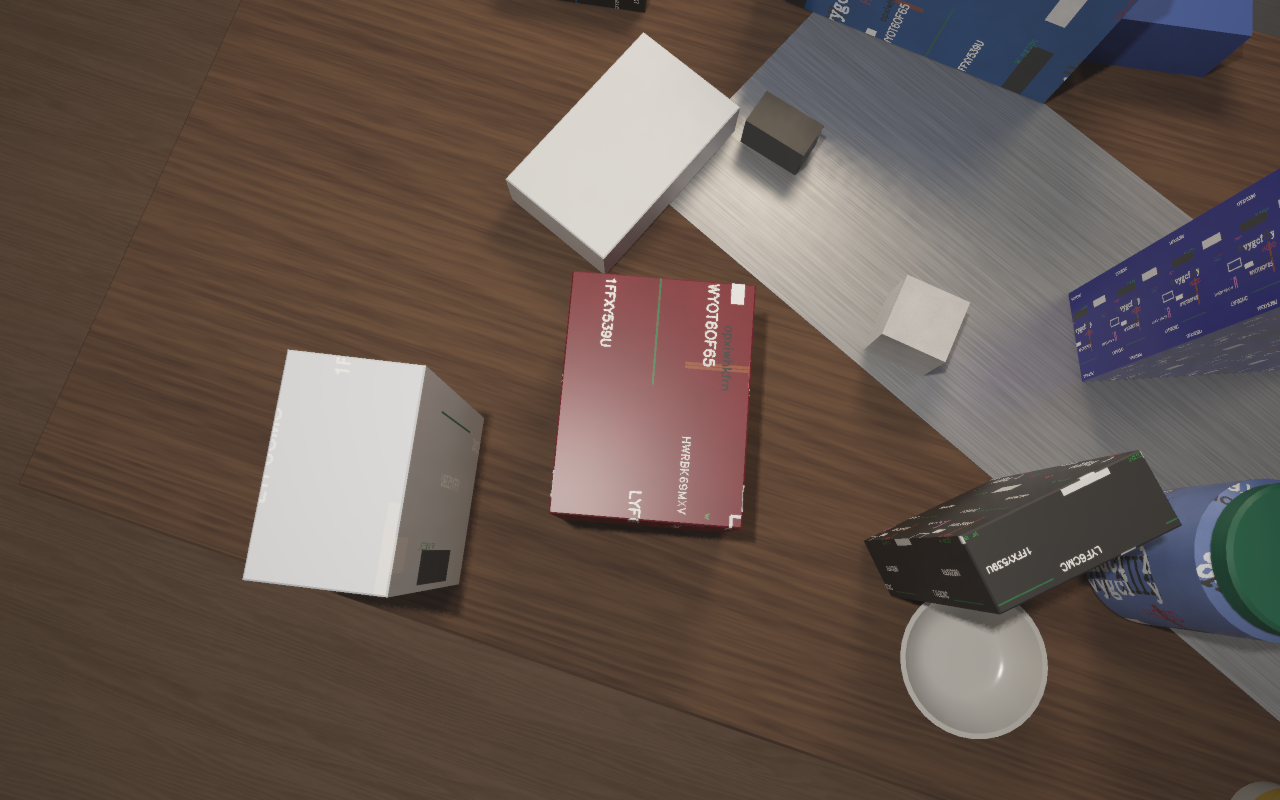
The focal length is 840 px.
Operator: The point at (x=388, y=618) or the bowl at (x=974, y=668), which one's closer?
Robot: For the bowl at (x=974, y=668) versus the point at (x=388, y=618), closer to the camera is the bowl at (x=974, y=668).
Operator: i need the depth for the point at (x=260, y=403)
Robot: The distance between the lens and the point at (x=260, y=403) is 53.7 cm.
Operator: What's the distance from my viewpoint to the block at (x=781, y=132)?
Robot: The z-distance from the camera to the block at (x=781, y=132) is 54.2 cm.
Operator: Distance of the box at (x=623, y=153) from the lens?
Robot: The distance between the lens and the box at (x=623, y=153) is 53.4 cm.
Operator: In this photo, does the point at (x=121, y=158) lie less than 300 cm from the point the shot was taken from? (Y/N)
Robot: Y
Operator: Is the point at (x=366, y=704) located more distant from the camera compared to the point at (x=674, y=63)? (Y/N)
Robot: Y
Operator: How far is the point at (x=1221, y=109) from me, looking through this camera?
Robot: From where the picture was taken, the point at (x=1221, y=109) is about 57.9 cm away.
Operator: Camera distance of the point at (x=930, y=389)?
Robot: The distance from the camera to the point at (x=930, y=389) comes out to 54.2 cm.
